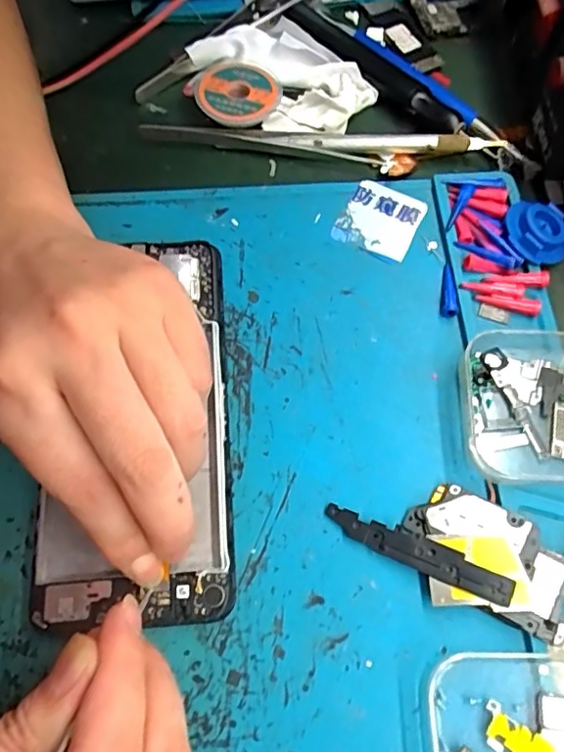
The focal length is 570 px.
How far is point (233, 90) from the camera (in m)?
0.302
